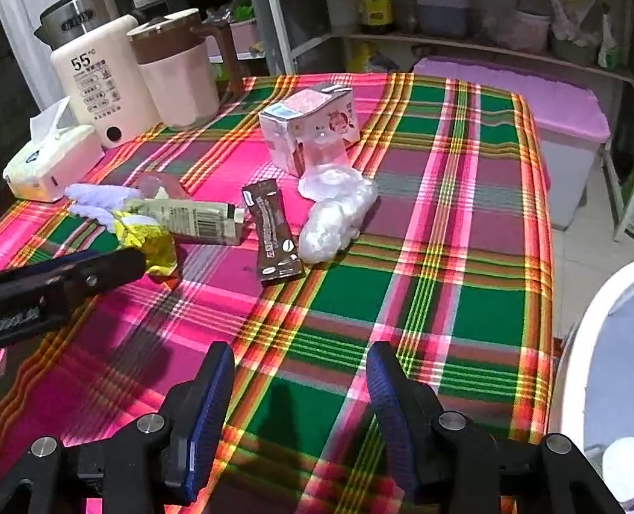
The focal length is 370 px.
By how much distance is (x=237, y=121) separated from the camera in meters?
0.39

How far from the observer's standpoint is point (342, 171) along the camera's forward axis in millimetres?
278

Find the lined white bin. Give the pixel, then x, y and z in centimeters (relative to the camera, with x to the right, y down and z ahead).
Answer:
[601,331], at (15.1, 3.8, 15.0)

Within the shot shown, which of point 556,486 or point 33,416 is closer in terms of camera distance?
point 556,486

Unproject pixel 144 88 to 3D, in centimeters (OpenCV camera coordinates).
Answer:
(-21.2, -21.2, 39.1)

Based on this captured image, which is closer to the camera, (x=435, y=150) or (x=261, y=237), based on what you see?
(x=261, y=237)

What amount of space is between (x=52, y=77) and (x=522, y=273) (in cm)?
145.4

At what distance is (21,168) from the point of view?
1.065 ft

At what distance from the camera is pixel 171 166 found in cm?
33.7

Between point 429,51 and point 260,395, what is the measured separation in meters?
1.17

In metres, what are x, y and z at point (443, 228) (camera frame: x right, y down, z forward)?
(0.079, -0.018, 0.221)

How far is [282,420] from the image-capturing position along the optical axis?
154 mm

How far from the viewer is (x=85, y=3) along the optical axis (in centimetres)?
29.5

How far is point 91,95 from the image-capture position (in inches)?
14.23

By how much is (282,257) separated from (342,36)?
1134 mm

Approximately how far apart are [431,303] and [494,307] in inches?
1.32

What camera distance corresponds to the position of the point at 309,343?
0.595 ft

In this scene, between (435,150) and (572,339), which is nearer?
(572,339)
